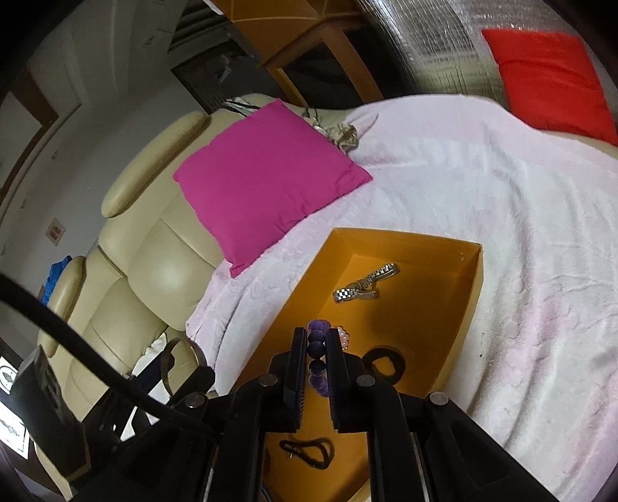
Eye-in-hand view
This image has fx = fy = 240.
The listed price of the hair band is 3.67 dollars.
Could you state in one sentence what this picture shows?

The picture shows a black gripper positioned above an open box of small accessories on cloth-covered seating.

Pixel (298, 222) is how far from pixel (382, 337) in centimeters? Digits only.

32.7

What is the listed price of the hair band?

3.67 dollars

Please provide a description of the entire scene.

A black gripper reaches over an open container that holds a metallic band, purple beads and dark loops. The container rests on a pale, pink-stained cloth, with two brightly coloured cushions nearby. Cream padded seating is visible on the left, and the view is tilted.

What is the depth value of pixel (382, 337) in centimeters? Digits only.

24.4

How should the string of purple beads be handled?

It should be grasped gently and lifted slowly so that the beads are not pulled apart.

